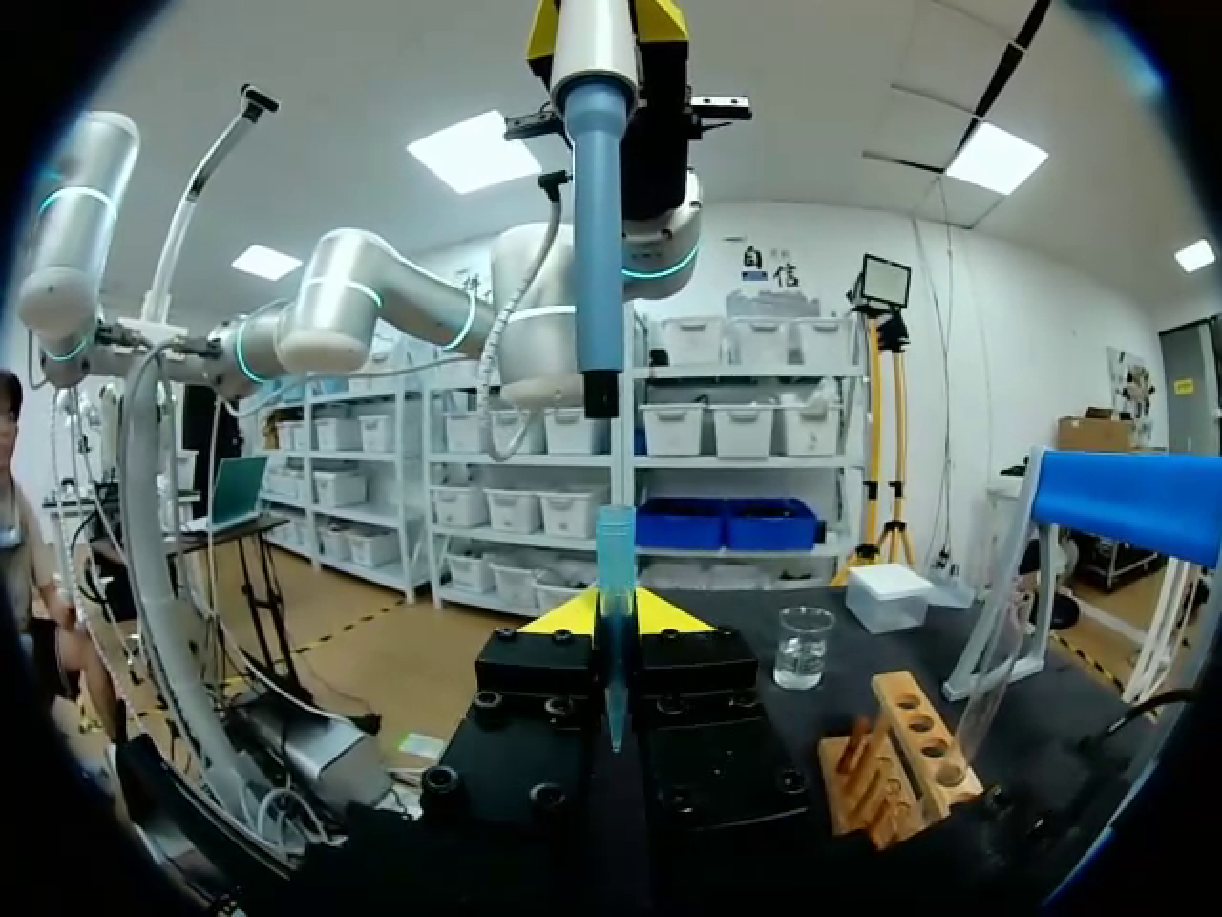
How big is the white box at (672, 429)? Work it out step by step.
True size ≈ 24.9 cm
Endpoints: (646, 429), (701, 429)
Size in the image = 701 - 646 = 55 px
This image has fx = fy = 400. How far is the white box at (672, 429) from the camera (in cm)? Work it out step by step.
Depth = focal length · true size / size in the image = 400 · 24.9 / 55 = 181.1 cm
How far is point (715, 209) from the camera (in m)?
2.302
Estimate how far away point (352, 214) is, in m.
2.088
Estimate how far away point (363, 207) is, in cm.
204.4
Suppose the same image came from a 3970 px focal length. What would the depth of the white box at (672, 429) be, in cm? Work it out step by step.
Depth = focal length · true size / size in the image = 3970 · 24.9 / 55 = 1797.3 cm
